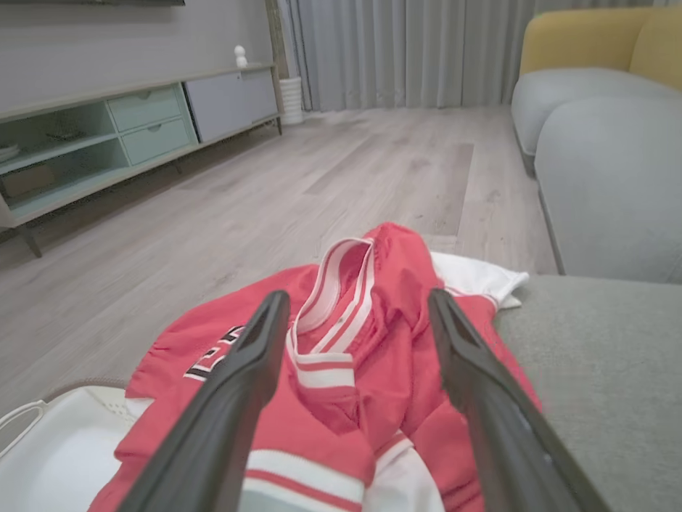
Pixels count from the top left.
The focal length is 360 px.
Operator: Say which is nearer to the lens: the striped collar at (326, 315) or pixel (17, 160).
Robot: the striped collar at (326, 315)
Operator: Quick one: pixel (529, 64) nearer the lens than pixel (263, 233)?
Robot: no
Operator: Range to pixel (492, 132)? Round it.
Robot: 2.3 metres
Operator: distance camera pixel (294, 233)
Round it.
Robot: 1.3 metres
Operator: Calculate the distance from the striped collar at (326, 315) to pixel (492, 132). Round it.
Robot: 2.5 metres
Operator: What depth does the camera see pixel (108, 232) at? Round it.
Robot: 1.5 metres
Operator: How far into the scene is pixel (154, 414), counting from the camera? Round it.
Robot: 0.2 metres
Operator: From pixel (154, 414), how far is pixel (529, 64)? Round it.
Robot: 2.8 metres
